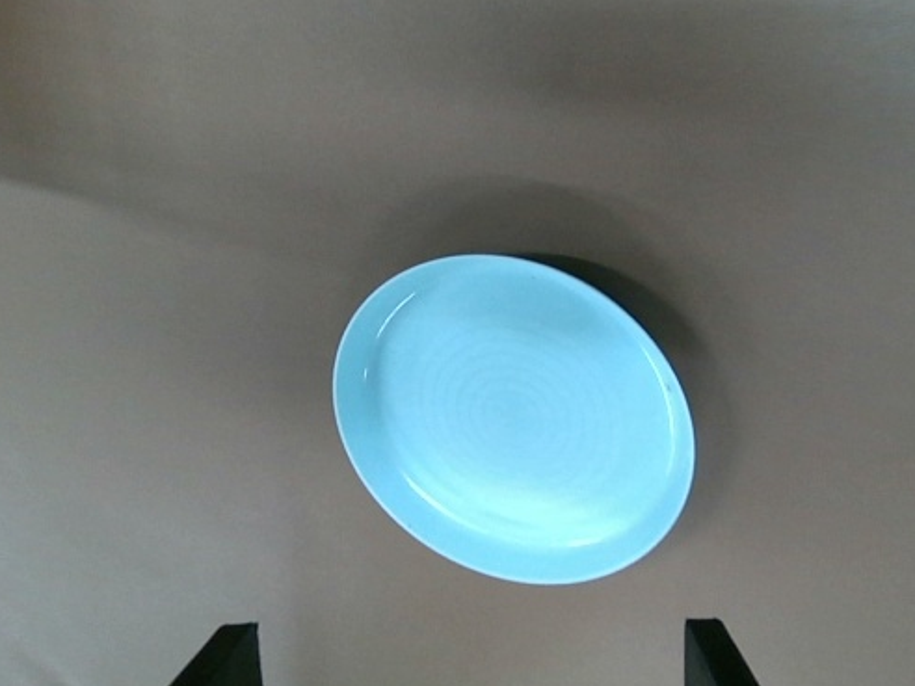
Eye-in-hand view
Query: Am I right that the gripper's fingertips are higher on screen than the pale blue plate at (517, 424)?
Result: No.
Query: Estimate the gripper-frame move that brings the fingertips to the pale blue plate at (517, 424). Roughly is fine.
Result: Right by 1 cm, up by 1 cm and forward by 20 cm.
